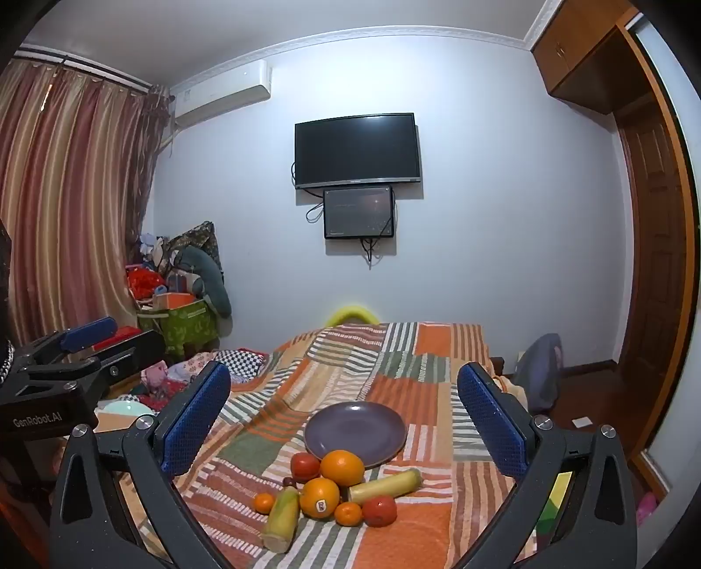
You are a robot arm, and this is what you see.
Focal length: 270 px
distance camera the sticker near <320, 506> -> 26.7 cm.
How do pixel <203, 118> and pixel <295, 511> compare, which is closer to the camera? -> Pixel <295, 511>.
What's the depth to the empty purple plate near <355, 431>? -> 48.2 cm.
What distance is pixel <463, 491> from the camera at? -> 29.4 cm.
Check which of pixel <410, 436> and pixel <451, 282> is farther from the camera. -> Pixel <451, 282>.
